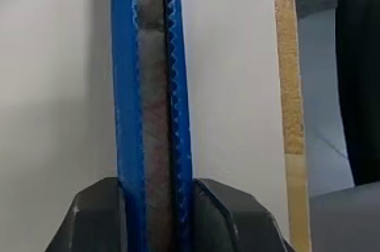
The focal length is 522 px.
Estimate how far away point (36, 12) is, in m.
0.121
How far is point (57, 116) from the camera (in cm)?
11.5
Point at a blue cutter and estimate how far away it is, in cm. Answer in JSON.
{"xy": [150, 93], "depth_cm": 10.1}
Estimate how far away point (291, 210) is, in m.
0.119
